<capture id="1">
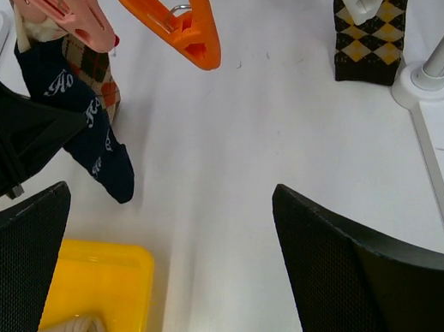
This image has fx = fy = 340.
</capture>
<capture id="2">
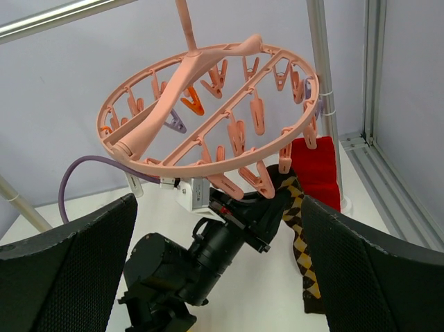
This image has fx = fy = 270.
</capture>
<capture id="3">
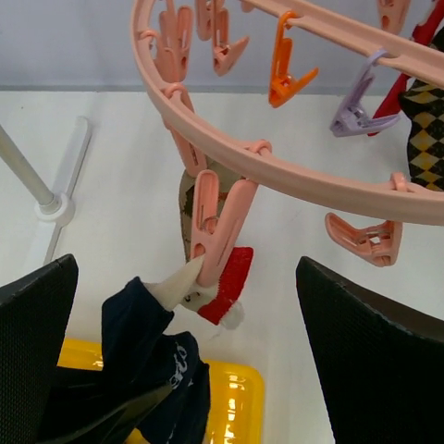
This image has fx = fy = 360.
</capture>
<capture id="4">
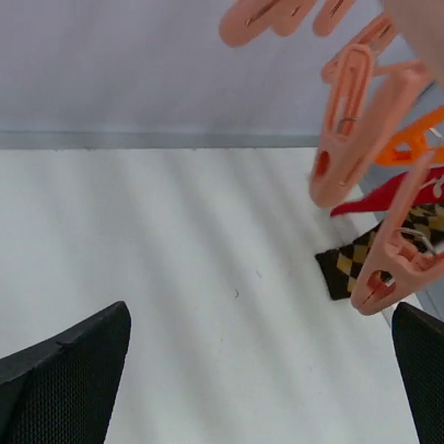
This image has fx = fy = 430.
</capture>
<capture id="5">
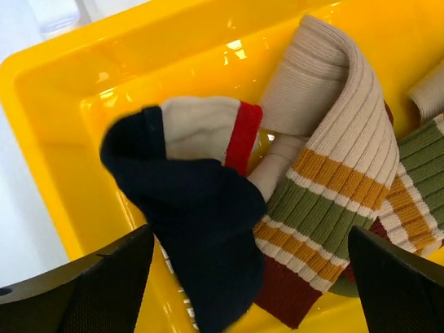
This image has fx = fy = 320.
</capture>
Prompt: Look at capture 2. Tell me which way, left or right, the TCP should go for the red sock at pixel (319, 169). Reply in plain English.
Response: To grasp the red sock at pixel (319, 169), the jaws have to slide right.

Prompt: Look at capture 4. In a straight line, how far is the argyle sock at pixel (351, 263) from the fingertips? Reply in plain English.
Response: The argyle sock at pixel (351, 263) is located 40.8 cm from the end effector's fingertips.

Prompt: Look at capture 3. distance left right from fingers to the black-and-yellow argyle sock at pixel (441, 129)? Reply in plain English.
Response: For the fingers to line up with the black-and-yellow argyle sock at pixel (441, 129), the hand should shift 28.1 cm to the right.

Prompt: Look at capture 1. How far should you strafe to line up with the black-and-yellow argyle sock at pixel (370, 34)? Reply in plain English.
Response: The left/right displacement of the black-and-yellow argyle sock at pixel (370, 34) relative to the tool tip is 23.4 cm to the right.

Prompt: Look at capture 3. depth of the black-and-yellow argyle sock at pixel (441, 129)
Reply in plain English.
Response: Measured from the camera, the black-and-yellow argyle sock at pixel (441, 129) is 40.1 cm away.

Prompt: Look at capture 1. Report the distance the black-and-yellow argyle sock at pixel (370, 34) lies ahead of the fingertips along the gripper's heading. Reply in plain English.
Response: The fingertips would draw level with the black-and-yellow argyle sock at pixel (370, 34) after a forward move of 27.9 cm.

